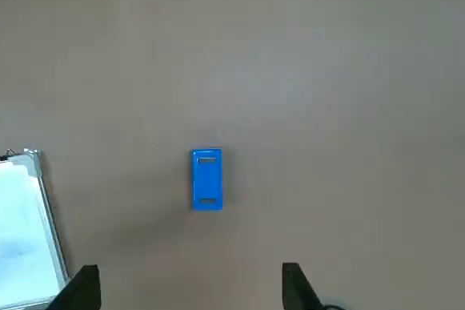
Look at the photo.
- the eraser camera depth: 54.1 cm
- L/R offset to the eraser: right 0.2 cm
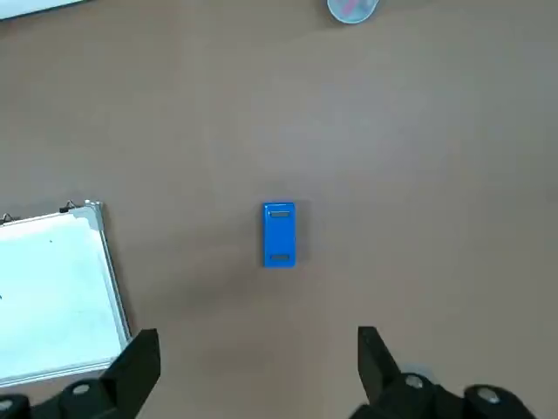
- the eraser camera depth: 55.8 cm
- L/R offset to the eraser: right 0.6 cm
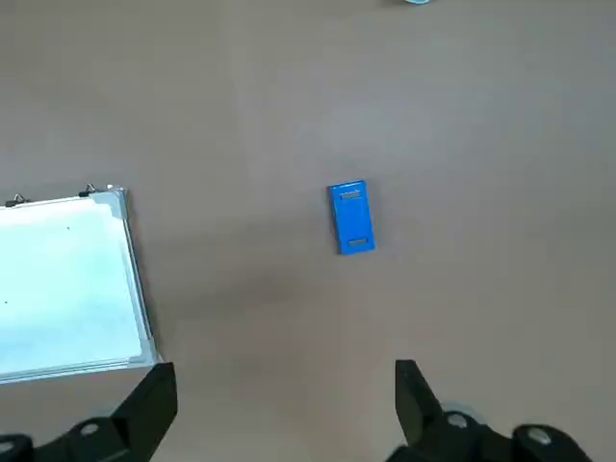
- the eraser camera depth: 56.4 cm
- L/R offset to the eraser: right 7.0 cm
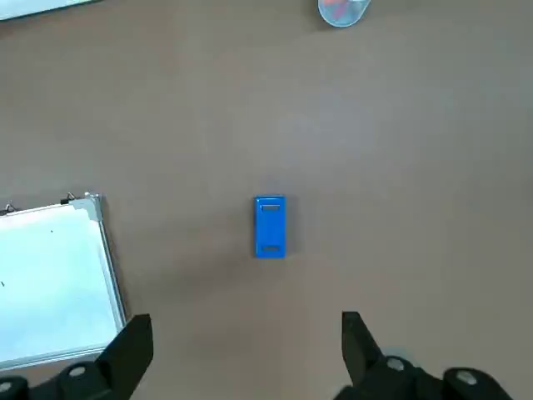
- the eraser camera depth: 55.8 cm
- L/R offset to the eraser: right 0.9 cm
